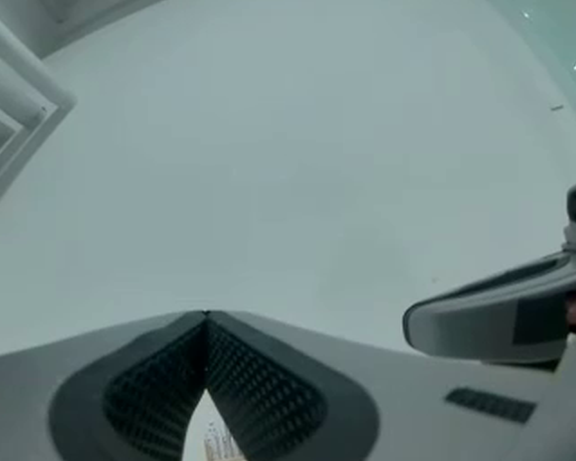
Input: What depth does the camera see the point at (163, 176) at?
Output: approx. 703mm
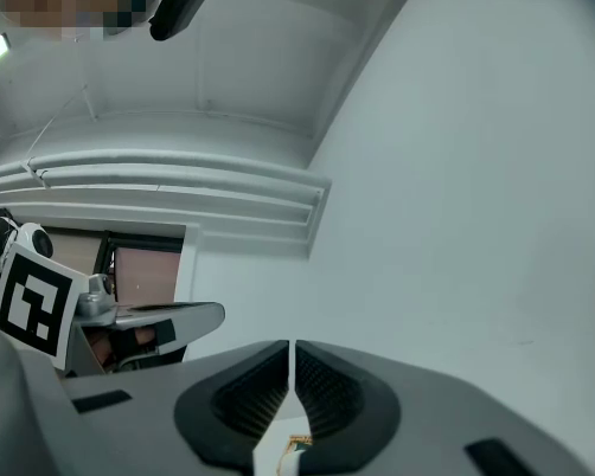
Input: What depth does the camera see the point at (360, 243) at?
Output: approx. 840mm
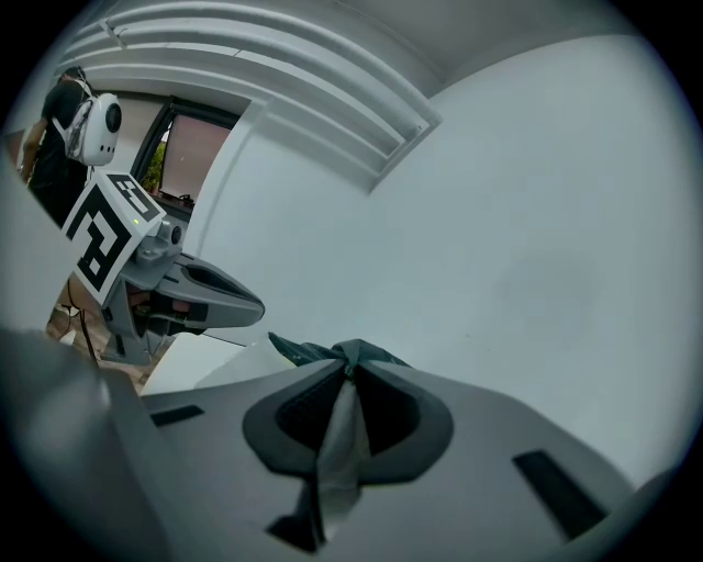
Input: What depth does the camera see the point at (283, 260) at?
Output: approx. 979mm
